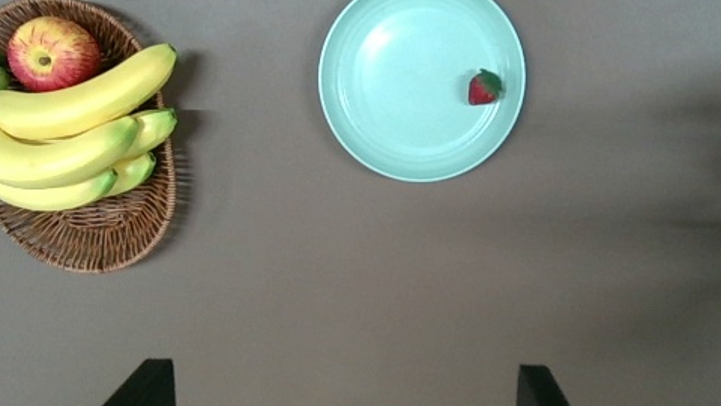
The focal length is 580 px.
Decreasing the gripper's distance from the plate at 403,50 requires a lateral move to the right.
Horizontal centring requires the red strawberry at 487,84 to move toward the left.
